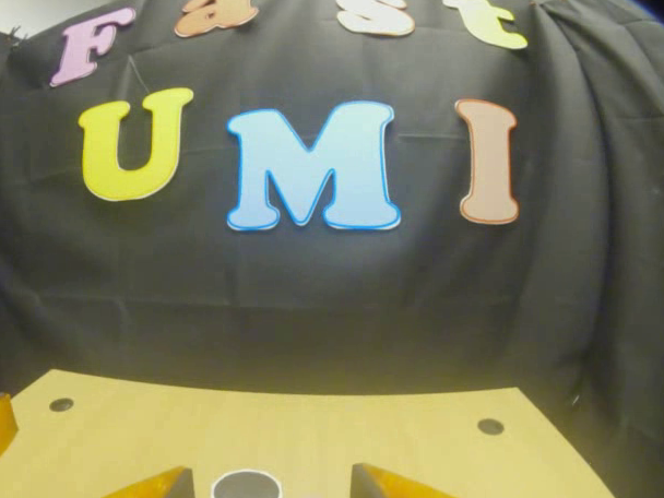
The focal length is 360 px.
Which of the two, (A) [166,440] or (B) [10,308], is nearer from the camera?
(A) [166,440]

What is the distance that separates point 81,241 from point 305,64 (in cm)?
70.6

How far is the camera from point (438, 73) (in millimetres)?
713

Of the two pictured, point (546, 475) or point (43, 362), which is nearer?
point (546, 475)

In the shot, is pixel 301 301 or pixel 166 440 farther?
pixel 301 301

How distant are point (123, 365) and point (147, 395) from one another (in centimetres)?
17.8

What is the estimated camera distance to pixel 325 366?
0.730 metres

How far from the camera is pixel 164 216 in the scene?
2.307ft

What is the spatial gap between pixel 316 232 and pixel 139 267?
1.339 feet

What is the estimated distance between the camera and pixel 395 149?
711 millimetres

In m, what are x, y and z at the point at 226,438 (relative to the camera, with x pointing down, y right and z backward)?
(0.362, -0.172, -0.491)

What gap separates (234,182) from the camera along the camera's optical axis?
0.706 metres

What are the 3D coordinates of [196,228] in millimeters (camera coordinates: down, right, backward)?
(-56, -286, -708)

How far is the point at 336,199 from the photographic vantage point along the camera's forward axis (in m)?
0.710

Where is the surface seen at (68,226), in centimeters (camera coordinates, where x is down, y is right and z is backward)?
(-9.4, -63.5, -68.4)

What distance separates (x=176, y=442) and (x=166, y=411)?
0.369 ft

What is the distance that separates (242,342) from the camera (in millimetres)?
718

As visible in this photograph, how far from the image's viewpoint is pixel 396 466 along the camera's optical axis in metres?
0.439

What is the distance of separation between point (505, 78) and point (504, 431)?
0.914 m

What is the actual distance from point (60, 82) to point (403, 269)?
3.538 ft

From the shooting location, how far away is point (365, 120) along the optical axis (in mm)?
704
